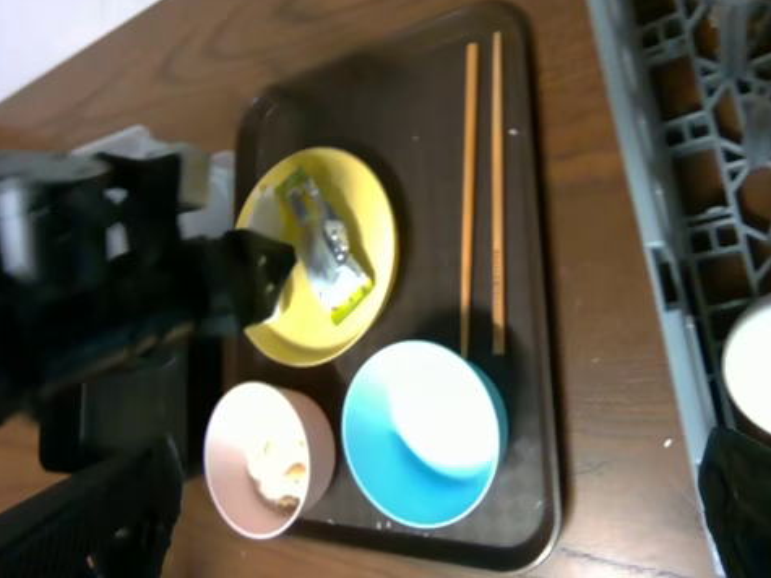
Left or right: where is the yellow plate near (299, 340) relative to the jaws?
left
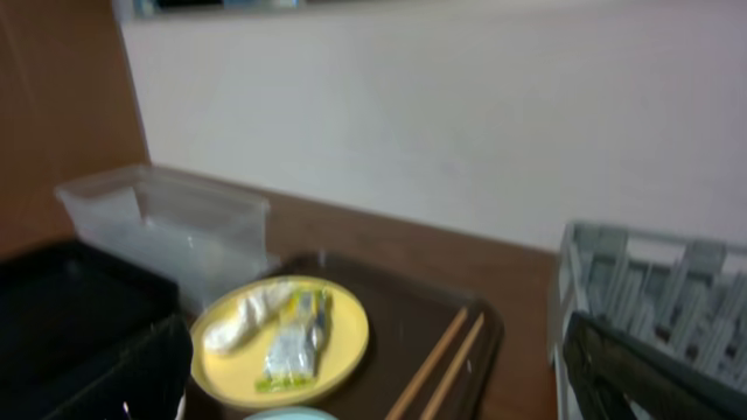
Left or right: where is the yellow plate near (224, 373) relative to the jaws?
left
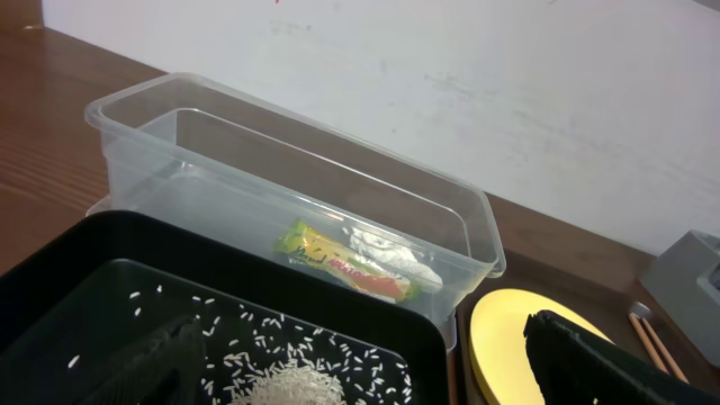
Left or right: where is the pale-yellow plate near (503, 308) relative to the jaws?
right
